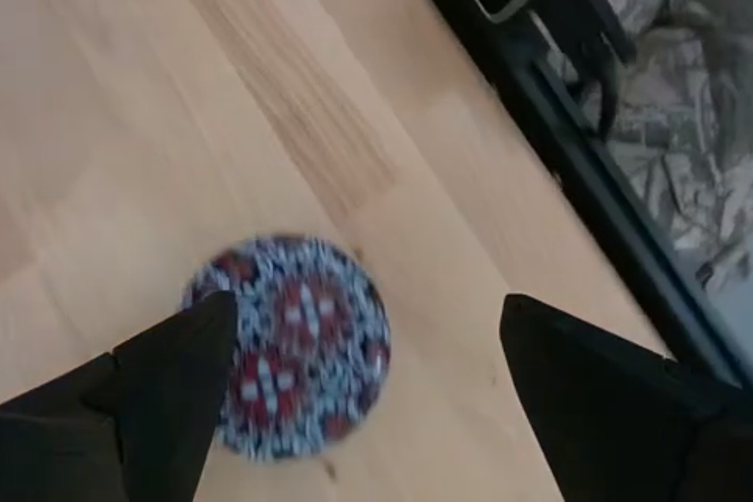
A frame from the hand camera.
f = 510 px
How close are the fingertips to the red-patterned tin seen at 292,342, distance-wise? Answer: Close to 0.034 metres.
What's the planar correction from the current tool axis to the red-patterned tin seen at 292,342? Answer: It's 0.018 metres left and 0.020 metres down in the gripper's frame.
